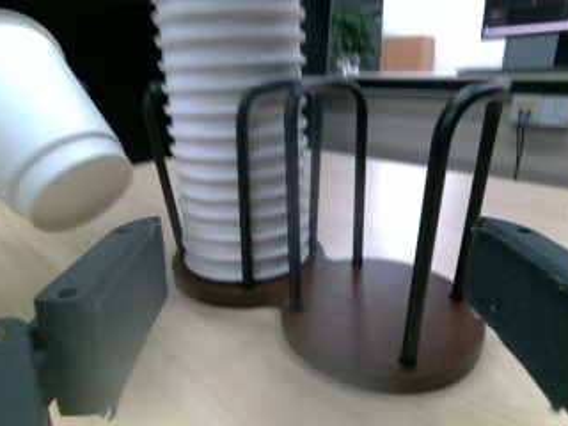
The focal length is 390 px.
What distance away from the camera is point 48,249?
31.5 centimetres

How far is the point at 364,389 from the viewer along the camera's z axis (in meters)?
0.169

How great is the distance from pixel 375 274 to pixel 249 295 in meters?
0.080

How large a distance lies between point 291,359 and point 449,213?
0.822 feet

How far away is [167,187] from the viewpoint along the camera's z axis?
25.3 centimetres

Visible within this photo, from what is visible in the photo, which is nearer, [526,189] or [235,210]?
[235,210]

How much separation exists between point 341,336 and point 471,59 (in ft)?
7.151

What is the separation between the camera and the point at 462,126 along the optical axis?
1.417m

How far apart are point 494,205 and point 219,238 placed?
11.90 inches

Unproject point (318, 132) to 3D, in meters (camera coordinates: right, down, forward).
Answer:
(0.023, -0.053, 0.251)

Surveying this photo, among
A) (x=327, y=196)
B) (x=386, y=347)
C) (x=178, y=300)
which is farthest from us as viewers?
(x=327, y=196)

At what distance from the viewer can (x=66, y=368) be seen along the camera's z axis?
0.217 ft

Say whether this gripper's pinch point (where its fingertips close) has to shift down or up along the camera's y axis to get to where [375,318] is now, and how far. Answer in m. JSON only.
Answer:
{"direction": "down", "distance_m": 0.046}

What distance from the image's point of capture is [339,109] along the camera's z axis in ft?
5.641

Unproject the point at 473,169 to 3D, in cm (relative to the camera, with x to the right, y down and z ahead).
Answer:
(70.0, -16.1, 142.7)

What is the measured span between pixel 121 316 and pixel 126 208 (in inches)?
13.94

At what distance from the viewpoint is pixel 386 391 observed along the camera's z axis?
0.545 ft

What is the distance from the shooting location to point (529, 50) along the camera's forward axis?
1.607 m

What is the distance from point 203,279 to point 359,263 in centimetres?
10.1

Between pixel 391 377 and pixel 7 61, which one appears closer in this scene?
pixel 391 377

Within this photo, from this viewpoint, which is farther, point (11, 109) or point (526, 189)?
point (526, 189)

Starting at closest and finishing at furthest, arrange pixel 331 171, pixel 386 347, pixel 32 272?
pixel 386 347 < pixel 32 272 < pixel 331 171

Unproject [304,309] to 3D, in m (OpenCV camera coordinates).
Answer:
(0.011, 0.053, 0.209)

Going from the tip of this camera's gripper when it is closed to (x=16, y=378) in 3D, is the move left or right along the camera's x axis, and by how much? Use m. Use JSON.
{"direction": "left", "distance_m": 0.044}

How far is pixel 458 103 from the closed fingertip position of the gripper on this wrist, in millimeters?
67

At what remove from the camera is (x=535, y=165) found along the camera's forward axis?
1313mm

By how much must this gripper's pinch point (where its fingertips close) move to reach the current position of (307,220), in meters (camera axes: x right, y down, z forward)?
(0.008, -0.003, 0.145)
